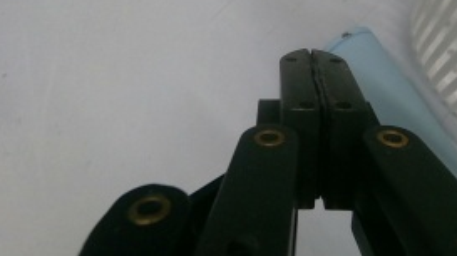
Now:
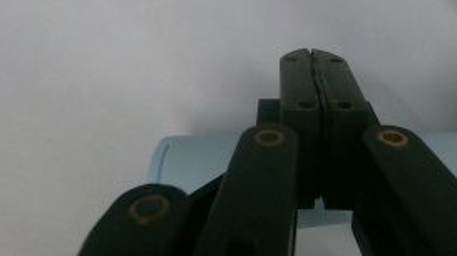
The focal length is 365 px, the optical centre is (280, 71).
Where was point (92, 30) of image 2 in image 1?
hidden
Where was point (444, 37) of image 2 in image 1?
hidden
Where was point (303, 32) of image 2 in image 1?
hidden
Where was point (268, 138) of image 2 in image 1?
on the gripper
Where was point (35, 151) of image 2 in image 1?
out of view
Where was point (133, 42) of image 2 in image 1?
hidden
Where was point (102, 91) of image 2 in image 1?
out of view
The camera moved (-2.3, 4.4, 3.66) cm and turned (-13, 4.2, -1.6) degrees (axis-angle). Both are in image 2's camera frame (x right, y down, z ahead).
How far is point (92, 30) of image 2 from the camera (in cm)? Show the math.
In image 1: hidden, so can't triangulate
Depth ≈ 13.0 cm
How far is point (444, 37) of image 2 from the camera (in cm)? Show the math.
In image 1: hidden, so can't triangulate
Depth ≈ 13.1 cm
